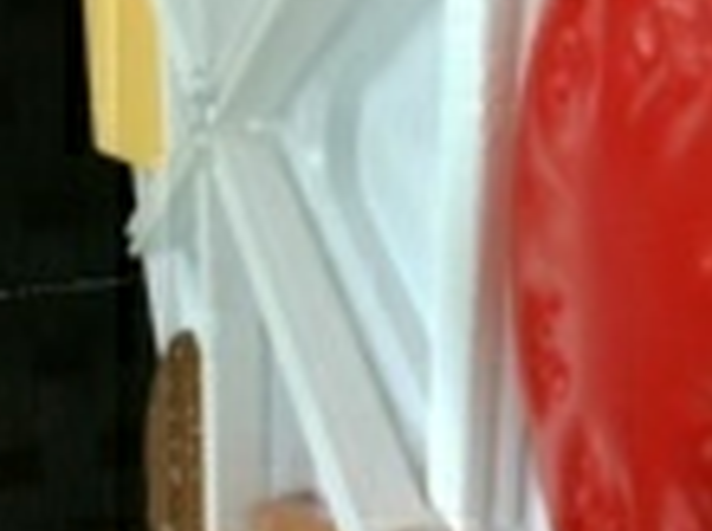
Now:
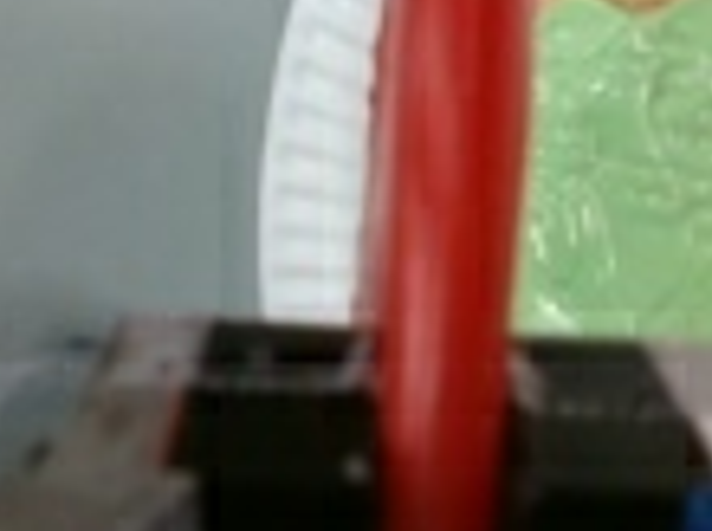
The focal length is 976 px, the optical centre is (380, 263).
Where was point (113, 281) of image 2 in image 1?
out of view
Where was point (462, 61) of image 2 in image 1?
moved
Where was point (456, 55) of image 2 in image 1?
moved
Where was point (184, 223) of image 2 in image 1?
out of view
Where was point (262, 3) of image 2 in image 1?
out of view
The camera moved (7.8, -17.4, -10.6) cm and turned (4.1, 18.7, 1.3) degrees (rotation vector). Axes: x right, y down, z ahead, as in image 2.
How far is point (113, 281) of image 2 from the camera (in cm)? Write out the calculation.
Match in image 1: out of view, so can't triangulate
Depth ≈ 30.8 cm
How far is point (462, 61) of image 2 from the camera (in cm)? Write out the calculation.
Match in image 1: it moved, so can't triangulate
Depth ≈ 5.4 cm
